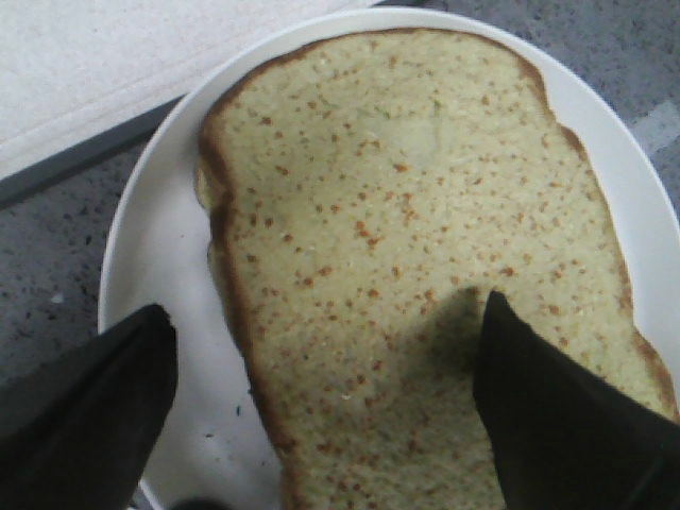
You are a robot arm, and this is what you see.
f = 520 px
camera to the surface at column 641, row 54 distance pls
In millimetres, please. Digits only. 211
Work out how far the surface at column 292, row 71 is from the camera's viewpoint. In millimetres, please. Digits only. 136
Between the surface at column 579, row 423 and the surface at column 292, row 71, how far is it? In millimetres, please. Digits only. 103
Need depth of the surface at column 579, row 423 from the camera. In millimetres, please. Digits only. 79
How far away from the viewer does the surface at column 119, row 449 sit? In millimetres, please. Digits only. 88
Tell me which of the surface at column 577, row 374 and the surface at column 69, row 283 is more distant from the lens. surface at column 69, row 283
